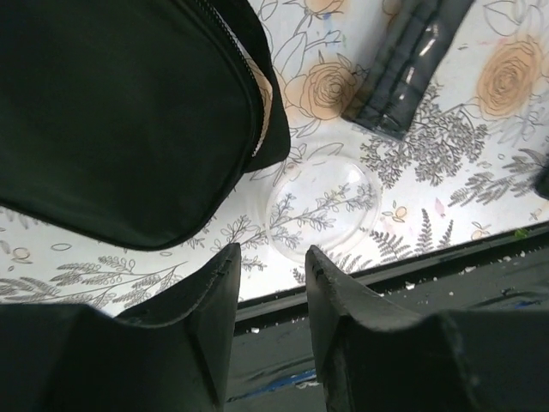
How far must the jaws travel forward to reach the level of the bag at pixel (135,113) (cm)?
Approx. 2.5 cm
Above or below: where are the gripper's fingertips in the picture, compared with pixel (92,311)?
Above
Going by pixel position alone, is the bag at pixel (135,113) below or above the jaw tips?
Above
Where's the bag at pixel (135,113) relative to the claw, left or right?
Left
